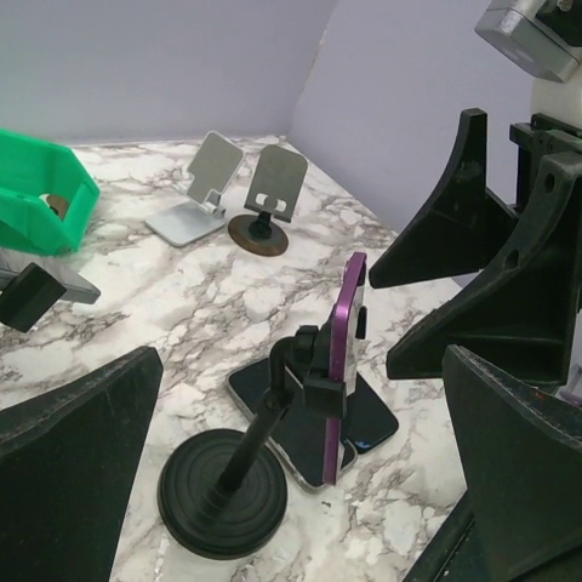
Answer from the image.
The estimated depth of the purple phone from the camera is twenty-four centimetres.
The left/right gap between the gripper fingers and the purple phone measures two centimetres right.
